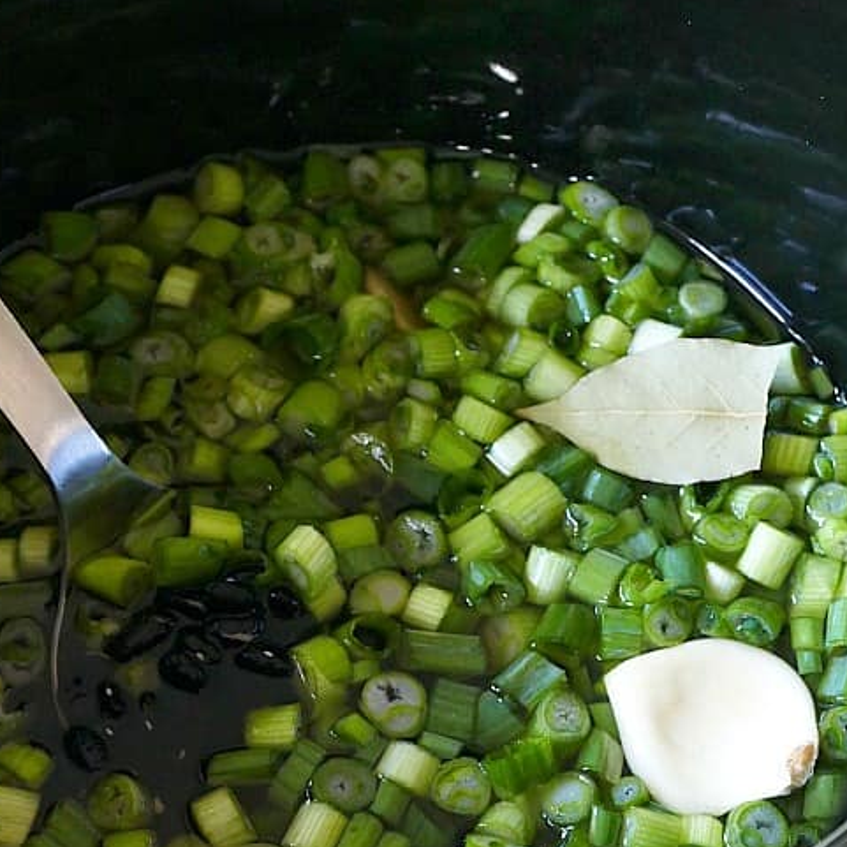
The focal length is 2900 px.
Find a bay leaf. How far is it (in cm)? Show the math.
Position in the image: (671, 411)
Endpoints: (527, 421), (766, 397)
Size in pixels = sqrt((766 - 527)**2 + (421 - 397)**2) = 240 px
Real size ~ 4.6 cm
Depth = focal length * real size / size in pixels = 2900 * 4.6 / 240 = 55.6 cm
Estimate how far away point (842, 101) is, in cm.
52.1
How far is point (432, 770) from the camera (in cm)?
52.0
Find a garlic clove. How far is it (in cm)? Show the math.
Position in the image: (712, 724)
Endpoints: (610, 703), (817, 747)
Size in pixels = sqrt((817 - 610)**2 + (747 - 703)**2) = 212 px
Real size ~ 3.8 cm
Depth = focal length * real size / size in pixels = 2900 * 3.8 / 212 = 52.0 cm
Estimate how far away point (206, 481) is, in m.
0.56
